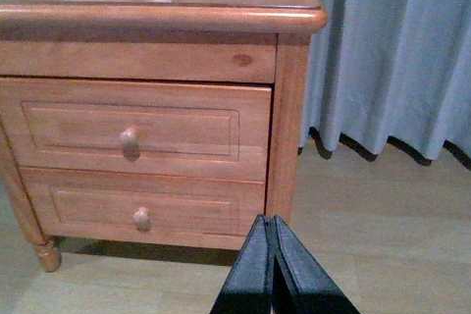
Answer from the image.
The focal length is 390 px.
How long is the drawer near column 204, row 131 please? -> around 37.3 centimetres
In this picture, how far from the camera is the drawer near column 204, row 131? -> around 52.4 centimetres
